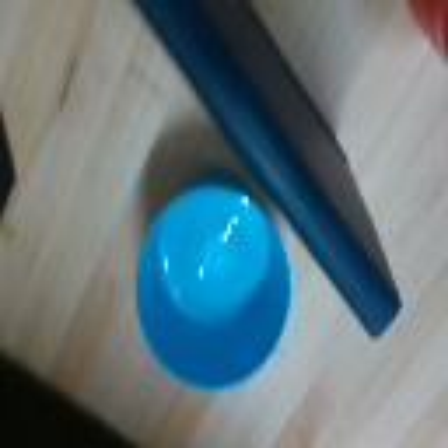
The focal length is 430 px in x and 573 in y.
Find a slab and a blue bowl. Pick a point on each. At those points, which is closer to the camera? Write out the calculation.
Slab: at (281, 148), depth ≈ 17.7 cm
Blue bowl: at (215, 281), depth ≈ 36.4 cm
Depths: 17.7 < 36.4
Answer: slab
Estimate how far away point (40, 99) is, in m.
0.345
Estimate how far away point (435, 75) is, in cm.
32.5
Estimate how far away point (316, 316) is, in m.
0.378
